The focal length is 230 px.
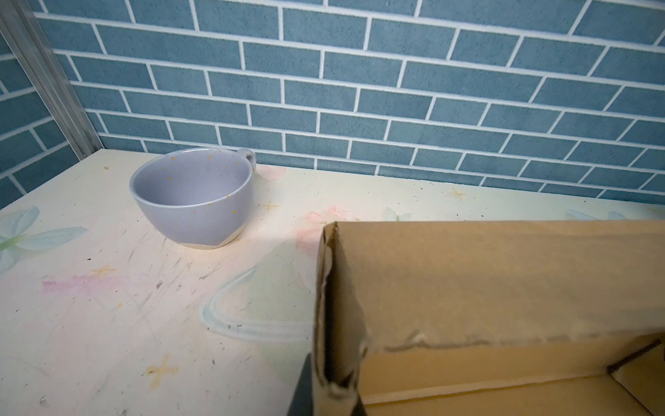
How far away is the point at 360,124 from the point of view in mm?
419

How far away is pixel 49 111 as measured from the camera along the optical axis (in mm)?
383

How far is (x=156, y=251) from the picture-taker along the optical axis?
264 mm

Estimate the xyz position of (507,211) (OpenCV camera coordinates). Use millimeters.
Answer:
(320, -19, 407)

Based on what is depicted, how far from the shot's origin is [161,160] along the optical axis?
28.3 centimetres

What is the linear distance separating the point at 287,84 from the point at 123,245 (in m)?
0.31

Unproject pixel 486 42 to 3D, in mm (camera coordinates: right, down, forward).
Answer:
(237, -248, 342)

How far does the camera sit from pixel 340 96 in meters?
0.39

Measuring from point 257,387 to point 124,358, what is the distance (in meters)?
0.11

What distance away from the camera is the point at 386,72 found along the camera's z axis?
1.206 feet

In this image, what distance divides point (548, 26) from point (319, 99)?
1.103 ft

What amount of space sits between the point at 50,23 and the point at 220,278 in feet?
1.51

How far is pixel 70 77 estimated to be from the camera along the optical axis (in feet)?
1.29

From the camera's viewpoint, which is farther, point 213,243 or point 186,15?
point 186,15

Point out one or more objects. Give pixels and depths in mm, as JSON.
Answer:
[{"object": "lilac speckled ceramic cup", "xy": [191, 205], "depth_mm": 223}]

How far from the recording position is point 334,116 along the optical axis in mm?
413

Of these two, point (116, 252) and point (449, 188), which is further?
point (449, 188)

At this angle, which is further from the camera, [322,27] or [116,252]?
[322,27]
